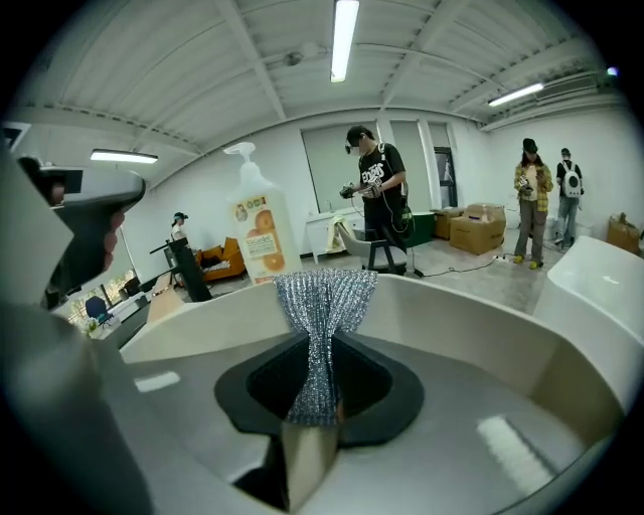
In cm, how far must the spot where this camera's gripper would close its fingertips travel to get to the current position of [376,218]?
138.2

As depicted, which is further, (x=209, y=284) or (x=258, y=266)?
(x=209, y=284)

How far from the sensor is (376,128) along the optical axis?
2372 mm

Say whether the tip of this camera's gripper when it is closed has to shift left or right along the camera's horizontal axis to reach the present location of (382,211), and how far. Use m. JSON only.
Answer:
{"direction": "right", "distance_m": 0.547}

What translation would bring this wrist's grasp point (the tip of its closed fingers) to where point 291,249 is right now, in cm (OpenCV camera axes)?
(-4.6, -6.7, 15.6)

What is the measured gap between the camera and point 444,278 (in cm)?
136.9

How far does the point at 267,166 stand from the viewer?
2528mm

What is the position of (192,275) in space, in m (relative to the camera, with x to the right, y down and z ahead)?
(-0.325, 0.043, 0.314)

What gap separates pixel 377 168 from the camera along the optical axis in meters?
1.14

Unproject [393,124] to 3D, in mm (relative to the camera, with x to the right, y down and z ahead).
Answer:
(1455, -2706, 2306)

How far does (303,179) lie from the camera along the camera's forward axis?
2.65m

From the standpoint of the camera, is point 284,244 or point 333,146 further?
point 333,146

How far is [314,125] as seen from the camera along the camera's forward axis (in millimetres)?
2304

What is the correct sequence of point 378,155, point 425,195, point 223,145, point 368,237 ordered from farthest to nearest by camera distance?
point 425,195 > point 223,145 > point 368,237 > point 378,155

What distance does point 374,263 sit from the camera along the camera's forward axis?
107.8 centimetres

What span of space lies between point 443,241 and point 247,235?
118.65 inches

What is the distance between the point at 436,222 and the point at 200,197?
472.8 cm

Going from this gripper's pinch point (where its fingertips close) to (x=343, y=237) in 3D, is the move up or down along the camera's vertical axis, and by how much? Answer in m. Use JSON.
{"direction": "up", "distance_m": 0.214}

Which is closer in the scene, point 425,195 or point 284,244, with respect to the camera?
point 284,244

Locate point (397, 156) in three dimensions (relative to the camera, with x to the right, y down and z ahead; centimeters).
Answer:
(63.3, -84.6, 104.9)

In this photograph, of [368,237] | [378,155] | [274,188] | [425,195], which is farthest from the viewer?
[425,195]

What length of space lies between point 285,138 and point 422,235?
3058 millimetres

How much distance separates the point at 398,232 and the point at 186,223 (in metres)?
4.12

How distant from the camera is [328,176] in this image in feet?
8.86

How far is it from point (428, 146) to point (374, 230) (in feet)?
9.36

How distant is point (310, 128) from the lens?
2345 mm

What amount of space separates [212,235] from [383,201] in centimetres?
338.1
